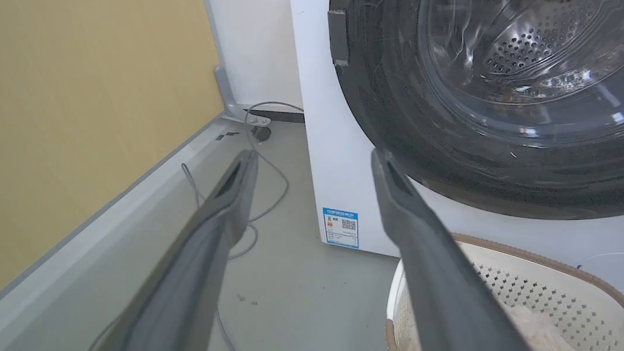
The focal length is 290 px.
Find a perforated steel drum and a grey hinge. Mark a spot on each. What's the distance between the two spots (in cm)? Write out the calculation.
Perforated steel drum: pixel (533, 36), depth: about 34.1 cm
Grey hinge: pixel (337, 36), depth: about 32.4 cm
Difference in the image plane: about 24.0 cm
Depth difference = 34.1 - 32.4 = 1.7 cm
Straight-line distance = sqrt(difference in the image plane^2 + depth difference^2) = sqrt(24.0^2 + 1.7^2) = 24.1 cm
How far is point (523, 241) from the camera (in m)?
0.454
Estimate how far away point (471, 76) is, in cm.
37.8
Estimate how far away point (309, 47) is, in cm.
37.5
